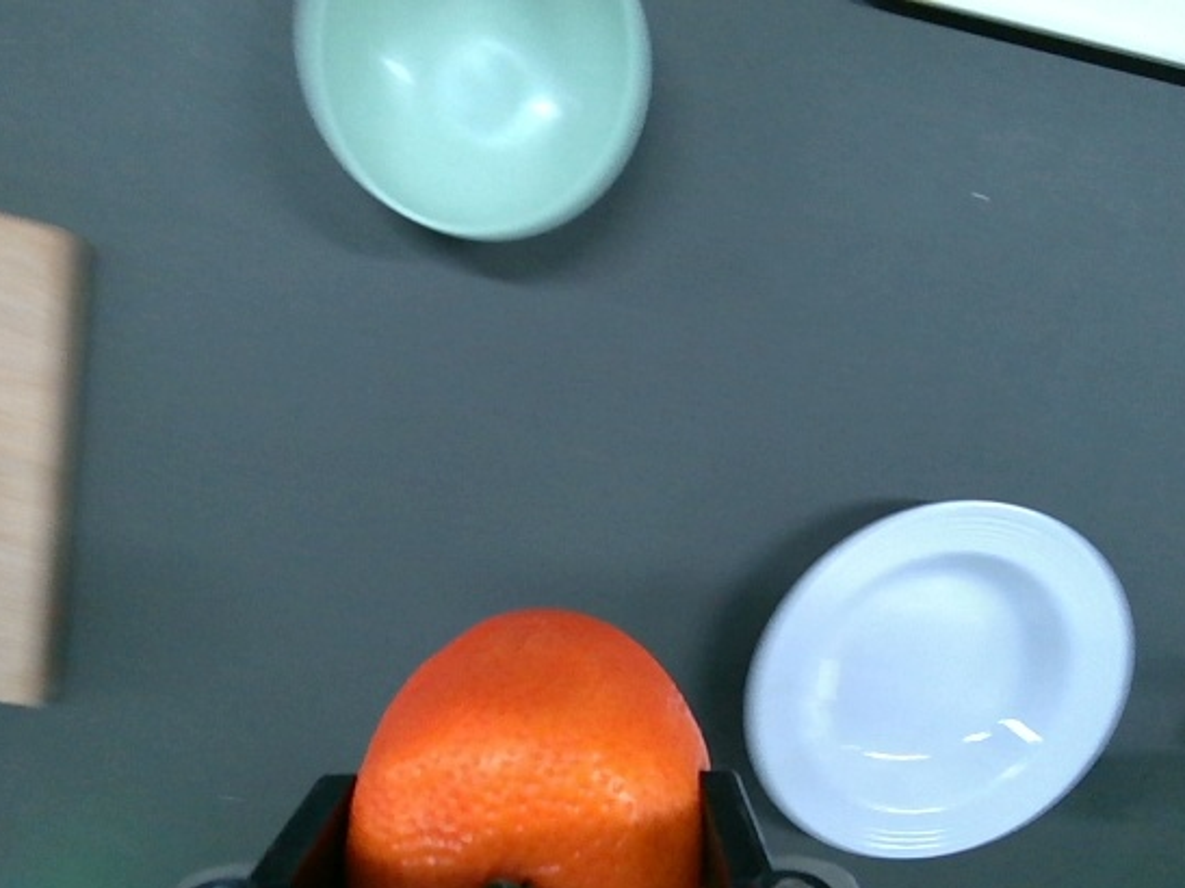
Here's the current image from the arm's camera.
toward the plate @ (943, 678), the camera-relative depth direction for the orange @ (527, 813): farther
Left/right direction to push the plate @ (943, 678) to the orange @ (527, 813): left.
